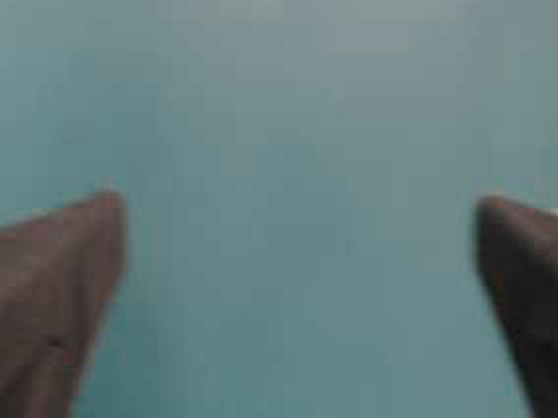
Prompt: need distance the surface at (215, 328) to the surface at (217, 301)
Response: 0.005 meters

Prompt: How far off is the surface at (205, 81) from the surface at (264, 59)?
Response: 0.013 meters

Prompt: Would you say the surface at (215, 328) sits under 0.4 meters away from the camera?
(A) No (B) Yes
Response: B

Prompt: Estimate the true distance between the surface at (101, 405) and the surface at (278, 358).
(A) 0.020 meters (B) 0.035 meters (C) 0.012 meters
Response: B

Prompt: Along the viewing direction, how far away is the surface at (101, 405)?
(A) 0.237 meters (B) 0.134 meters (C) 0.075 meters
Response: A

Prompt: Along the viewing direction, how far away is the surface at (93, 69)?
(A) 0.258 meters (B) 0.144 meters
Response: A

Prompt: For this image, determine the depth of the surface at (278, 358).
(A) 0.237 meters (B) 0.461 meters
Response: A

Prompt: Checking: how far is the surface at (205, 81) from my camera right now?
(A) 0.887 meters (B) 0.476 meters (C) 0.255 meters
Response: C

